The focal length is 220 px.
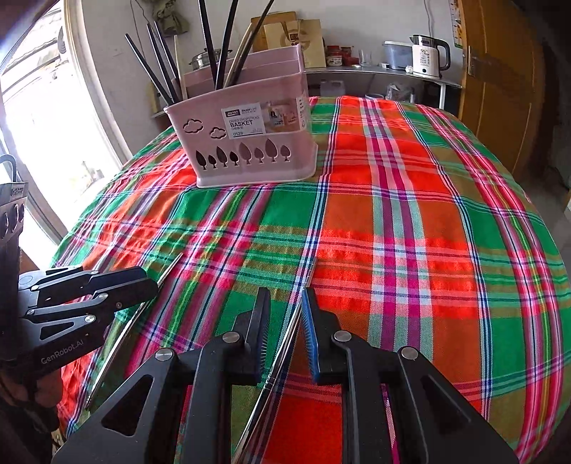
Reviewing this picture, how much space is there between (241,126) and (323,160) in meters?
0.103

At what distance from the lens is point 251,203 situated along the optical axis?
207mm

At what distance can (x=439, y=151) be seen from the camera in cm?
22.7

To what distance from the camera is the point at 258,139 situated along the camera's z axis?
0.198 meters

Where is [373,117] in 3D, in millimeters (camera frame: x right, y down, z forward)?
(162, -221, 330)

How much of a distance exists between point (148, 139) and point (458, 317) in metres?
1.633

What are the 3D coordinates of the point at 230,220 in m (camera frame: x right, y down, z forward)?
(-0.049, -0.018, 0.197)

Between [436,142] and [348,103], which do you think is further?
[348,103]

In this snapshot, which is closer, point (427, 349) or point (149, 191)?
point (427, 349)

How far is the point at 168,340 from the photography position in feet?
0.429

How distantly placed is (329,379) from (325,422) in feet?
0.178

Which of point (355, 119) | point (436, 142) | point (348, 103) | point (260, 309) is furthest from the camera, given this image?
point (348, 103)

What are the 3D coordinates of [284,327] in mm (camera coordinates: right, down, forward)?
(1, 54, 128)

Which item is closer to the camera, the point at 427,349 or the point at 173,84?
the point at 427,349

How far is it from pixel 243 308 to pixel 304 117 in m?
0.173

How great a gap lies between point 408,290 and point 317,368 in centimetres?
9.3

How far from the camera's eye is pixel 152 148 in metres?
0.427

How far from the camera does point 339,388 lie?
9.8 cm

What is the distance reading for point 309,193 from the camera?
20.5 cm

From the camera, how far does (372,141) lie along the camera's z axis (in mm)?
261

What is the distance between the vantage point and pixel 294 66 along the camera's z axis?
169 mm

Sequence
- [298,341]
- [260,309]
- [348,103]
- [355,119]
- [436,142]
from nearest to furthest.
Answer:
[260,309], [298,341], [436,142], [355,119], [348,103]

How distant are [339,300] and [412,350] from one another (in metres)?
0.069
